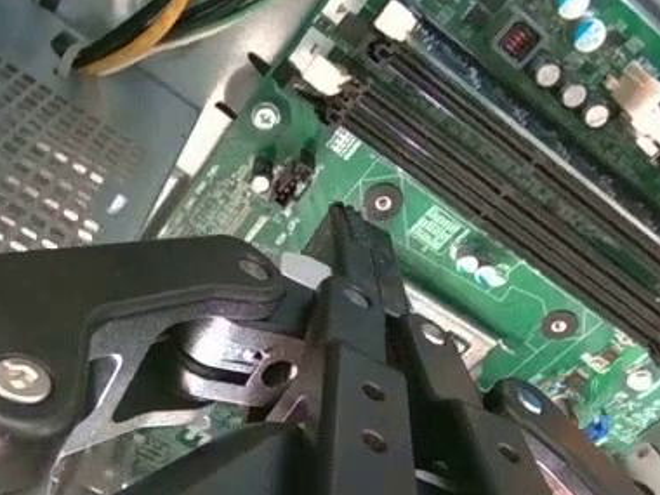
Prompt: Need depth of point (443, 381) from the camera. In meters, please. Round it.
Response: 0.11 m.

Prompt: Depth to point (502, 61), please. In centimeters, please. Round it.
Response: 19 cm.

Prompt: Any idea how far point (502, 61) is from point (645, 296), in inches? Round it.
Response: 4 in.

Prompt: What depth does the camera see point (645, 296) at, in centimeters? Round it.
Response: 22 cm.

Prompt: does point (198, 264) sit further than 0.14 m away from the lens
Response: No.

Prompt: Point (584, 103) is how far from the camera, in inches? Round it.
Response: 7 in.

